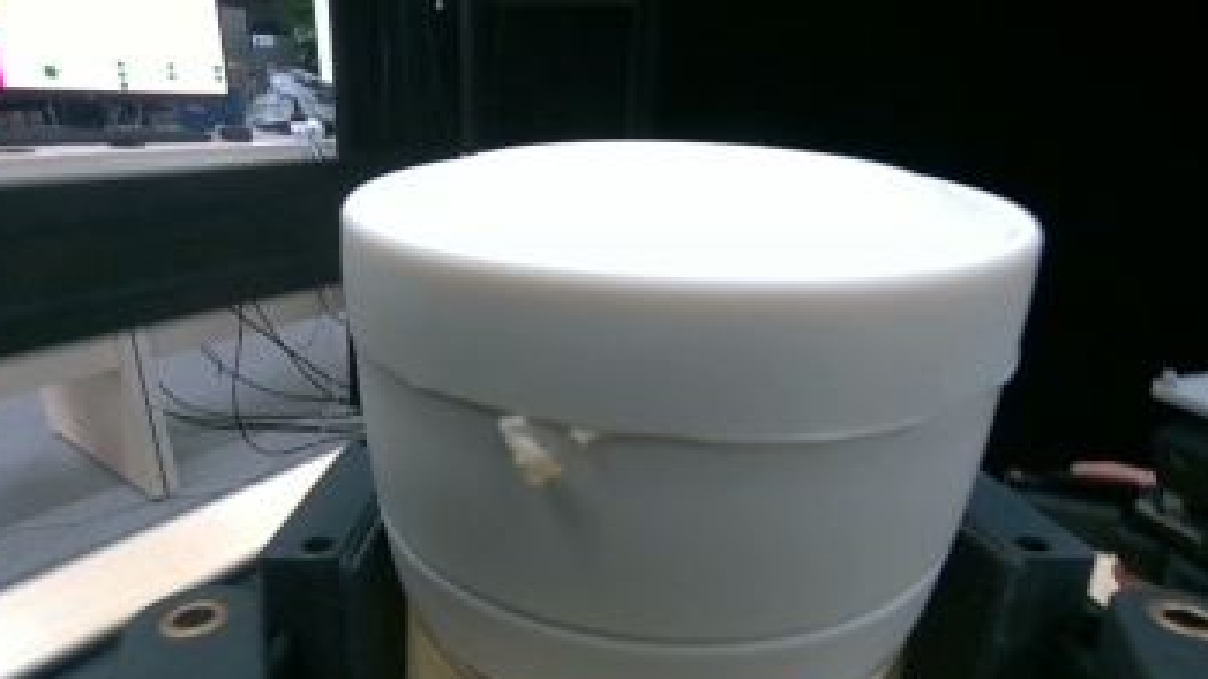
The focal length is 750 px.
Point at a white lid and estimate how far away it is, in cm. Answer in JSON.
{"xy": [583, 265], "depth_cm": 4.5}
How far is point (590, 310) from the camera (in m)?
0.04
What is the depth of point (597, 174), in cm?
7.2
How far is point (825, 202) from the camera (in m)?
0.06
